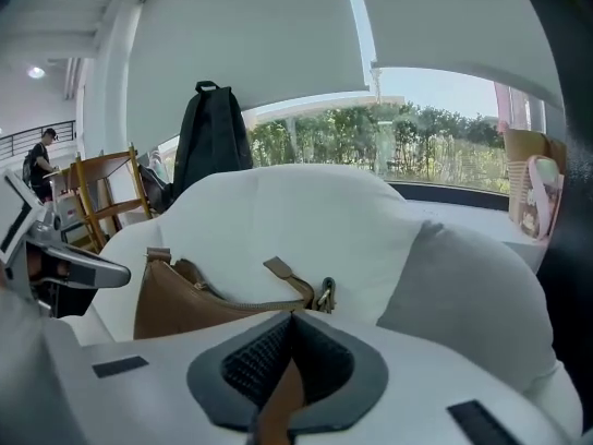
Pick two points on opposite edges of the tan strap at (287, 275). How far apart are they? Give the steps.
Real size ≈ 7.5 cm
Edge pixels: (270, 258), (312, 300)
Size in pixels = sqrt((312 - 270)^2 + (300 - 258)^2) = 59 px
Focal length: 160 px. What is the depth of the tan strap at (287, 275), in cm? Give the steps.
Distance from the camera = focal length * real size / size in pixels = 160 * 7.5 / 59 = 20.3 cm
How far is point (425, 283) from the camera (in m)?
0.145
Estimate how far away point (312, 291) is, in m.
0.183
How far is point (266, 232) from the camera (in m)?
0.229
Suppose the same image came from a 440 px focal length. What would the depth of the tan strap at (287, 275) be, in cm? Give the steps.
Distance from the camera = focal length * real size / size in pixels = 440 * 7.5 / 59 = 55.9 cm
